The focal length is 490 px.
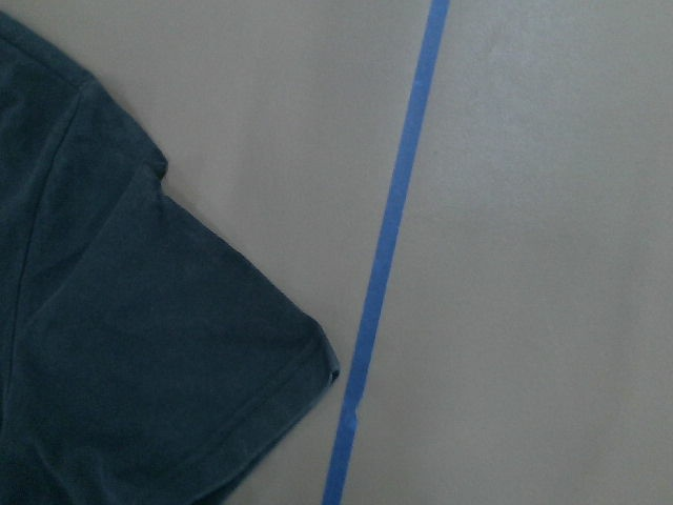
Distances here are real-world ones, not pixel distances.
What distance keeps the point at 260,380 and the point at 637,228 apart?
21.9 cm

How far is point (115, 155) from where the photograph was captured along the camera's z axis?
11.43 inches

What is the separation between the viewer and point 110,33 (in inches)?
11.97

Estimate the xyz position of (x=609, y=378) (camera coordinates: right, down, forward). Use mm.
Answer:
(141, 66, 251)

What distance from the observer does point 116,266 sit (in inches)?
11.20

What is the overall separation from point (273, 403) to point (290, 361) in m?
0.025

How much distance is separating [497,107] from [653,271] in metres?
0.120

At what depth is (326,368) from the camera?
26.5cm

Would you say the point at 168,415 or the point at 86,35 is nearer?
the point at 168,415

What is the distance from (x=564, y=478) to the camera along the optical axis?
0.248 meters

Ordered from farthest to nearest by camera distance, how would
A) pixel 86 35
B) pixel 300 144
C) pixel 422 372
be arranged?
pixel 86 35
pixel 300 144
pixel 422 372

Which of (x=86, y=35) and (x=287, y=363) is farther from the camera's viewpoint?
(x=86, y=35)

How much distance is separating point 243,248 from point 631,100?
0.756ft

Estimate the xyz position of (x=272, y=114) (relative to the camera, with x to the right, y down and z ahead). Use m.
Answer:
(-0.038, -0.081, 0.287)

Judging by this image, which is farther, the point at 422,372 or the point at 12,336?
the point at 12,336

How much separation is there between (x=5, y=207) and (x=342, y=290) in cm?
21.2

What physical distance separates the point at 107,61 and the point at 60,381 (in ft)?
0.639

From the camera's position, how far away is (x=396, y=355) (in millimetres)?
264

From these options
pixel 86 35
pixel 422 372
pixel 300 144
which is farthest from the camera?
pixel 86 35

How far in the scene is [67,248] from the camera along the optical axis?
0.946 feet

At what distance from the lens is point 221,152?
28.7 cm

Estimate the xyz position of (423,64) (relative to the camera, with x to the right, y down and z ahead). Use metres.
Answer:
(0.049, -0.107, 0.280)

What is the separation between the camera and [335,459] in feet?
0.857
